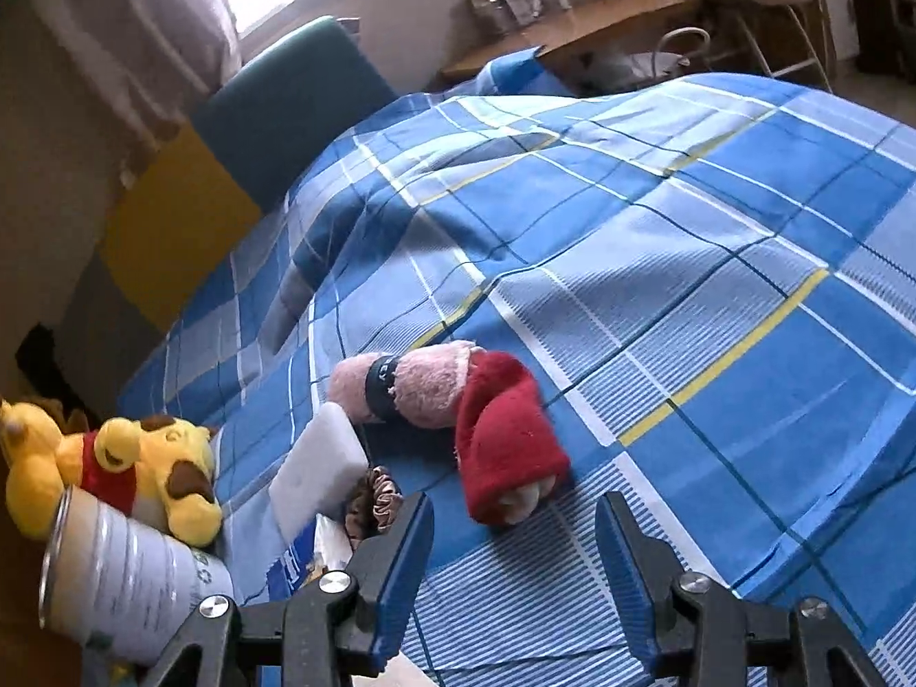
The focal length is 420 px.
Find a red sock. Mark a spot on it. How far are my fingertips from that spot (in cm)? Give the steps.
Where the fingertips would meet: pixel (517, 505), depth ≈ 12.9 cm
Red sock: pixel (506, 440), depth ≈ 19.3 cm
Forward = object depth − fingertip depth = 19.3 − 12.9 = 6.4 cm
Right of the fingertips ≈ -0.5 cm
Down from the fingertips ≈ -1.3 cm
Total distance = √(forward² + right² + down²) = √(6.4² + (-0.5)² + (-1.3)²) = 6.5 cm
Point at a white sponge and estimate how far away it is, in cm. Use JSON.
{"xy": [322, 467], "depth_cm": 24.6}
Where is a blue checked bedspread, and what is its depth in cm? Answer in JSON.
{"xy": [784, 322], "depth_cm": 19.5}
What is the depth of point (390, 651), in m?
0.071
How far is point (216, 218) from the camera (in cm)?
67.1
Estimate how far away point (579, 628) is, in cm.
16.4
